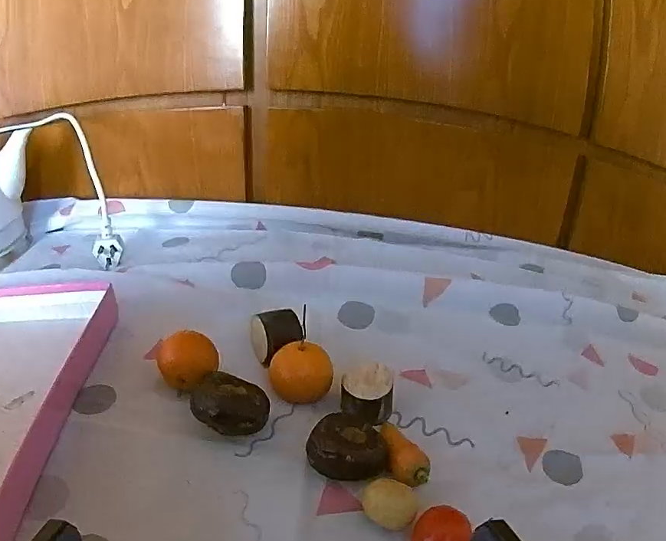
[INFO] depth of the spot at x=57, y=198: 56 cm
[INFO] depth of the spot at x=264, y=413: 25 cm
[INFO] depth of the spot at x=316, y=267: 41 cm
